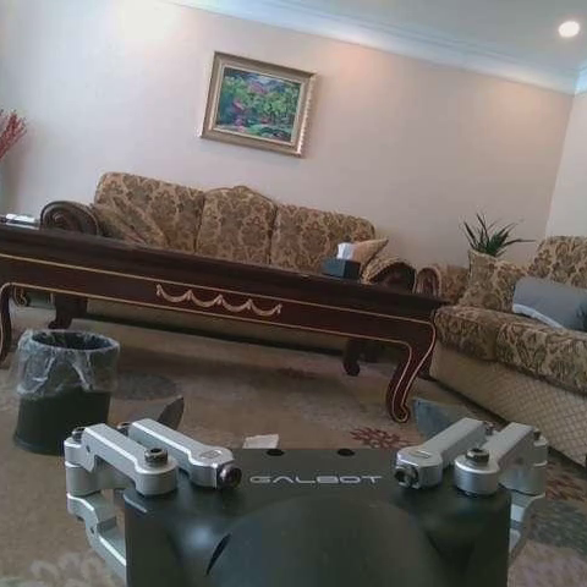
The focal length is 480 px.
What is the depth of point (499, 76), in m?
3.897
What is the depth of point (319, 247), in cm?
348.7
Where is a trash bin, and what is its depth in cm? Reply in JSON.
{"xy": [62, 367], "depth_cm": 111.2}
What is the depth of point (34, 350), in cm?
112.8
